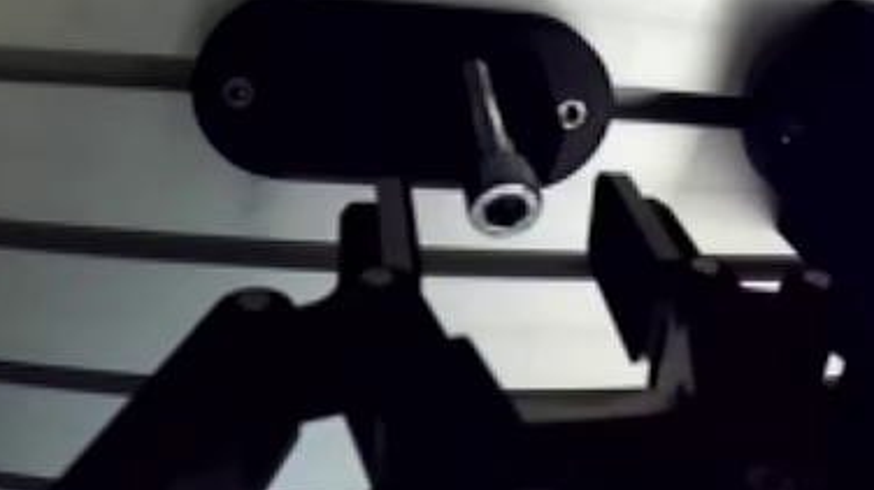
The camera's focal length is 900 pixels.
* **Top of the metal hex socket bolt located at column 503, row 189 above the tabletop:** 6 centimeters
